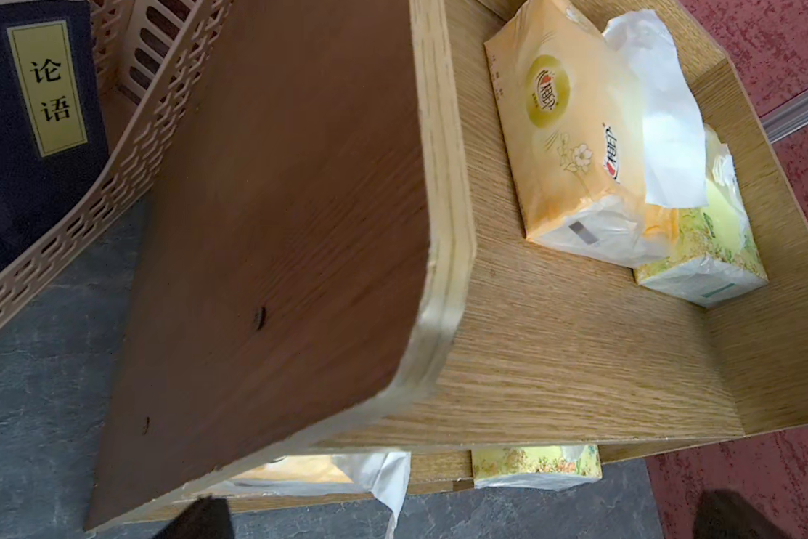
- From end to end, how long is the yellow label at pixel (42, 54)?
A) 0.566 m
B) 0.160 m
C) 0.085 m
D) 0.301 m
- C
- How far into the scene is the yellow label at pixel (42, 54), counting from the camera?
A) 0.199 m
B) 0.454 m
C) 0.301 m
- C
